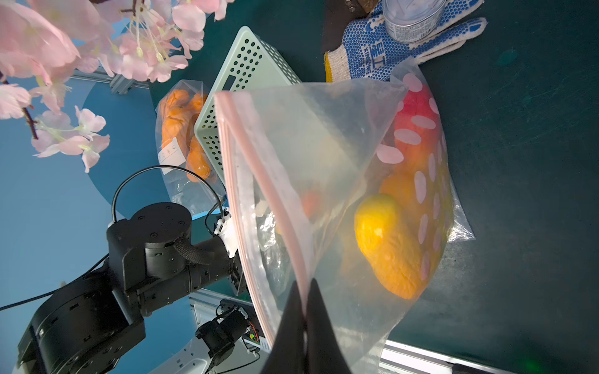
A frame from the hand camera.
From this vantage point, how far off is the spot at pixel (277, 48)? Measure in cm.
42.6 cm

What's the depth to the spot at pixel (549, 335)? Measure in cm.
27.3 cm

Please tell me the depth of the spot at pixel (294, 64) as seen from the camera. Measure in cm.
41.2 cm

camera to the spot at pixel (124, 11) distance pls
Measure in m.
0.176 m

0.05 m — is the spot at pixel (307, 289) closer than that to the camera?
no

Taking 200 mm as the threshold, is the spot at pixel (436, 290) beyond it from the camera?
yes

